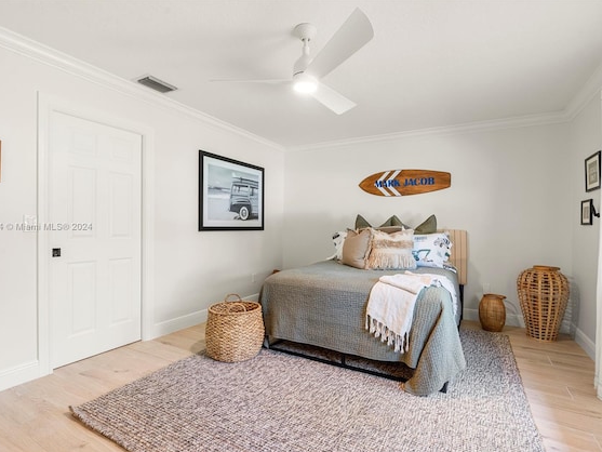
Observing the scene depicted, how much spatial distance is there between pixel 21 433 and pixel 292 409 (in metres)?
1.45

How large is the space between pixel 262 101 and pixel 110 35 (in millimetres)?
1390

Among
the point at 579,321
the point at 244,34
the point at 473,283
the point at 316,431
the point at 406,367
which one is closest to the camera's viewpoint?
the point at 316,431

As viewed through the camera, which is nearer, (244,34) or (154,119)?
(244,34)

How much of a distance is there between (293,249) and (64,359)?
313 cm

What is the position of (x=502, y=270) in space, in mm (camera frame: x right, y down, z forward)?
(2318, 517, 3743)

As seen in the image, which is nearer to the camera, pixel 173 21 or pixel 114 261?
pixel 173 21

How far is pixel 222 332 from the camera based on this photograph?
2522 mm

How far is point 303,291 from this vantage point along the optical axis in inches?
104

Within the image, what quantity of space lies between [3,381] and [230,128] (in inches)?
122

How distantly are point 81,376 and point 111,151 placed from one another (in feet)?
5.85

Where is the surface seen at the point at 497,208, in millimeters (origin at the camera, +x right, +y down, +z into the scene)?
(2289, -208, 3778)

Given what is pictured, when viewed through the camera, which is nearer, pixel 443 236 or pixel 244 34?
pixel 244 34

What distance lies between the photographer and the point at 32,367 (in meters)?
2.25

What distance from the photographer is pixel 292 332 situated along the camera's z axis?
2663 mm

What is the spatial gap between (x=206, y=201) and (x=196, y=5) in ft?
7.15

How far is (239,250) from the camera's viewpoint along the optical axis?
4241 millimetres

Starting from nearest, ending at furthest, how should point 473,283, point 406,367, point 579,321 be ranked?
point 406,367, point 579,321, point 473,283

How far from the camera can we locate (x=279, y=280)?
2.78 m

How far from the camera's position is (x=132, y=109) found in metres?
2.92

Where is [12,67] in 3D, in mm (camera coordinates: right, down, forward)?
(-1940, -1065, 2170)

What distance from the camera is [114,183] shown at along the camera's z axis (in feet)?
9.17

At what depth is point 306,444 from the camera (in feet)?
5.31
